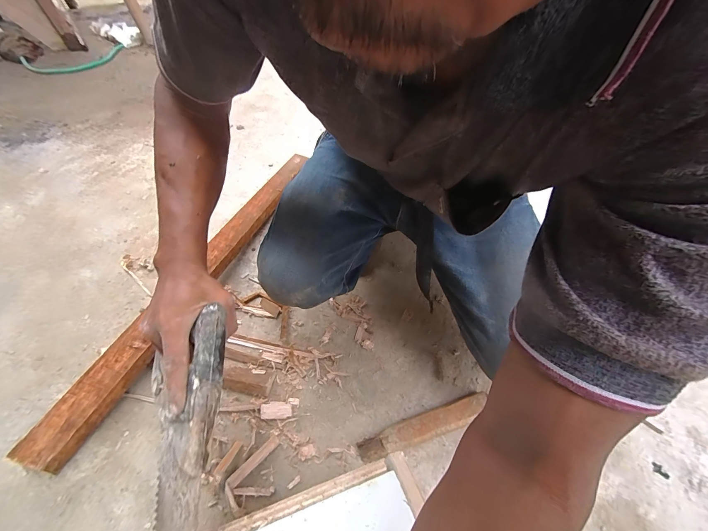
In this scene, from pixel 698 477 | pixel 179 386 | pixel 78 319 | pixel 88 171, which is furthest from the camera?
pixel 88 171

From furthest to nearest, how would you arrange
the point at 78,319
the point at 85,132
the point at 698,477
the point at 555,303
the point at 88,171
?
the point at 85,132 > the point at 88,171 > the point at 78,319 > the point at 698,477 > the point at 555,303

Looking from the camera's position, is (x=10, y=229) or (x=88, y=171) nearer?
(x=10, y=229)

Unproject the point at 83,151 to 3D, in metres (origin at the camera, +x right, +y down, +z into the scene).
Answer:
(-0.927, -0.391, 1.021)

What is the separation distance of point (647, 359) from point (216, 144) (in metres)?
0.429

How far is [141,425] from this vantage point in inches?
17.96

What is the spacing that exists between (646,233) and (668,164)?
0.029 metres

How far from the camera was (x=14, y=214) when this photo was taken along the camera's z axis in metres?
0.749

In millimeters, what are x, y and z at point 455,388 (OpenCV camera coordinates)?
(178, 215, 521)

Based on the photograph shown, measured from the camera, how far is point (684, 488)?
1.408 feet

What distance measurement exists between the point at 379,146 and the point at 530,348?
0.680 ft

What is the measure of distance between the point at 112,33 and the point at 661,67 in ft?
9.126

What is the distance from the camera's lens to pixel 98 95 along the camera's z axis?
131.8cm

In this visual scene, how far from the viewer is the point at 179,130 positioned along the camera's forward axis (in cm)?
33.8

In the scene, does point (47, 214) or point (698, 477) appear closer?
point (698, 477)

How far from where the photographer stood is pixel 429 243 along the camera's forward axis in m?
0.434

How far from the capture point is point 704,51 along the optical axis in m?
0.108

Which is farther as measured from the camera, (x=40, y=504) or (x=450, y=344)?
(x=450, y=344)

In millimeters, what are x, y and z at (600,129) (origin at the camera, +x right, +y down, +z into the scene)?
(116, -65, 140)

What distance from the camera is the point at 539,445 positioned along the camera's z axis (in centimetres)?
17.1

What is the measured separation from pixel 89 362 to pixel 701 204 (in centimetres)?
74.4

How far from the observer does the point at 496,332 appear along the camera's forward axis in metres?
0.388

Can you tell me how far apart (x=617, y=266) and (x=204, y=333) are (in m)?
0.315
